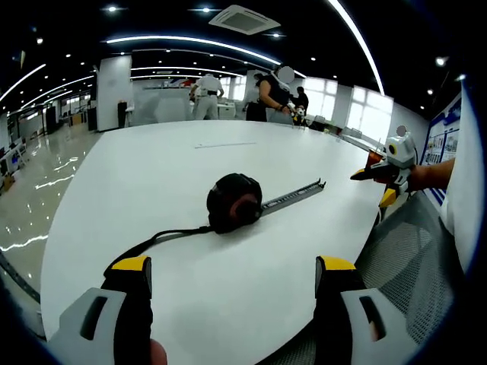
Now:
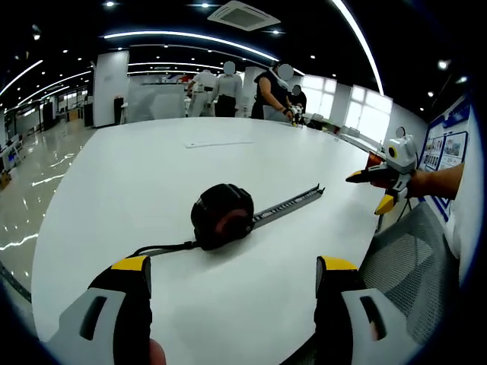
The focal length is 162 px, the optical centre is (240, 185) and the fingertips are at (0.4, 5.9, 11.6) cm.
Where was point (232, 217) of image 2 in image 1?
[243, 201]
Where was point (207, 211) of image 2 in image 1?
[222, 196]
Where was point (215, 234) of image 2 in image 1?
[229, 217]
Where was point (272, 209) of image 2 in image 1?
[277, 199]
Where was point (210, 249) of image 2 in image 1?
[223, 232]
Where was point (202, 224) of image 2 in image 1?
[217, 208]
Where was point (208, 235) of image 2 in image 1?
[222, 218]
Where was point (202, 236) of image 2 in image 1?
[217, 220]
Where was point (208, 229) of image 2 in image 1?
[222, 212]
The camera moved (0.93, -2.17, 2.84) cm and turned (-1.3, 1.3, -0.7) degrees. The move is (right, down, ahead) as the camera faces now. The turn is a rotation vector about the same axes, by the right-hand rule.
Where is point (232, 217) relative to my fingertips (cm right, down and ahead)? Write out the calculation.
In image 1: (243, 201)
Lens distortion: small
With the camera's turn undone = (243, 201) rotated by (1.3, -1.3, 0.7) degrees = (239, 197)
Disparity in y = 197 - 217 = -20 px
Pixels from centre = 197 - 185 = 12 px
Depth = (focal length · move down - pixels from centre · move ahead) / disparity = (162 · (-2.17) - 12 · 2.84) / (-20) = (-351.54 - 34.08) / (-20) = -385.62 / (-20) = 19.3 cm
Right of the camera = (x - centre x) · depth / focal length = (232 - 240) · 19.3 / 162 = -1.0 cm
Down from the camera = (y - centre y) · depth / focal length = (217 - 185) · 19.3 / 162 = 3.8 cm
Offset = (right, down, depth) - fingertips = (-1.0, 3.8, 19.3) - (0.4, 5.9, 11.6) = (-1.4, -2.1, 7.7) cm
Between the fingers? no
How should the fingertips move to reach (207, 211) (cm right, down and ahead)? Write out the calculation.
In image 1: (222, 196)
Lens distortion: small
With the camera's turn undone = (222, 196) rotated by (1.3, -1.3, 0.7) degrees = (218, 192)
Disparity in y = 192 - 211 = -19 px
Pixels from centre = 192 - 185 = 7 px
Depth = (focal length · move down - pixels from centre · move ahead) / disparity = (162 · (-2.17) - 7 · 2.84) / (-19) = (-351.54 - 19.88) / (-19) = -371.42 / (-19) = 19.5 cm
Right of the camera = (x - centre x) · depth / focal length = (207 - 240) · 19.5 / 162 = -4.0 cm
Down from the camera = (y - centre y) · depth / focal length = (211 - 185) · 19.5 / 162 = 3.1 cm
Offset = (right, down, depth) - fingertips = (-4.0, 3.1, 19.5) - (0.4, 5.9, 11.6) = (-4.4, -2.8, 7.9) cm
Between the fingers? no
